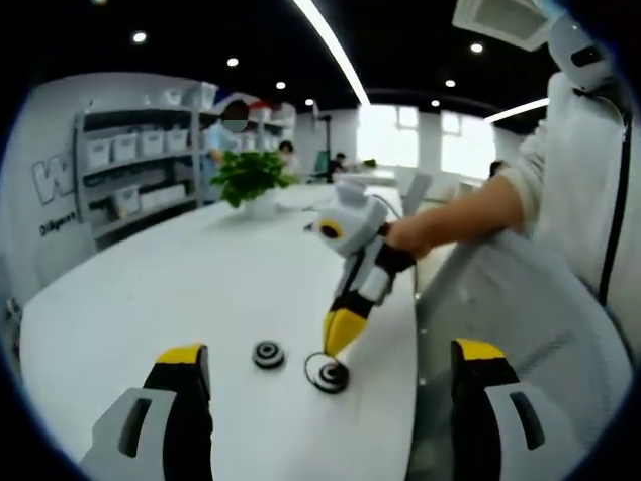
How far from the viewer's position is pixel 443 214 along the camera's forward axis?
26.5 cm

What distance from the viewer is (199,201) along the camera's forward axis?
2.23 m

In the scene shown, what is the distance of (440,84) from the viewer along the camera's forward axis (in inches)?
119.60

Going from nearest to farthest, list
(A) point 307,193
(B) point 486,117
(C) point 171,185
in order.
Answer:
1. (A) point 307,193
2. (C) point 171,185
3. (B) point 486,117

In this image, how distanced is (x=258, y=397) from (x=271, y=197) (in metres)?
0.80

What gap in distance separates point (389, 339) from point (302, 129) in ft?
18.83

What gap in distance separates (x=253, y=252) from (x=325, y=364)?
16.68 inches

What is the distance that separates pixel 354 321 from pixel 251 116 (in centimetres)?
387.7

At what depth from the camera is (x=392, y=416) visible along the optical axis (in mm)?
166

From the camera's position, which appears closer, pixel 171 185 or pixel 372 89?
pixel 171 185

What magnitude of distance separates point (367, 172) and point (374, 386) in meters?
4.12

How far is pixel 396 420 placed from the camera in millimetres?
161

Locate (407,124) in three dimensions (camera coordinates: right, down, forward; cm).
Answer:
(209.3, -282.6, 437.5)

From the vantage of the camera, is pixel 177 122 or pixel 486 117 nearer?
pixel 177 122

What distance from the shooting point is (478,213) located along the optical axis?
0.24 metres

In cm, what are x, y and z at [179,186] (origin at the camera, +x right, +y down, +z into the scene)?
(-173.7, -67.4, 218.3)

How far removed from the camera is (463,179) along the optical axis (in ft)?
14.16

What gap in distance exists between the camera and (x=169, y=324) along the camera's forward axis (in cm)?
29.2

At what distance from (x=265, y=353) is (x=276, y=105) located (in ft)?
15.17

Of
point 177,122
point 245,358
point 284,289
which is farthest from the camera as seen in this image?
point 177,122

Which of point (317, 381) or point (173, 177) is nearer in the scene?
point (317, 381)

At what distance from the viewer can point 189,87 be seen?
1915mm

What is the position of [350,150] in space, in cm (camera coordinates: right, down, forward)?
(73.1, -226.1, 500.9)
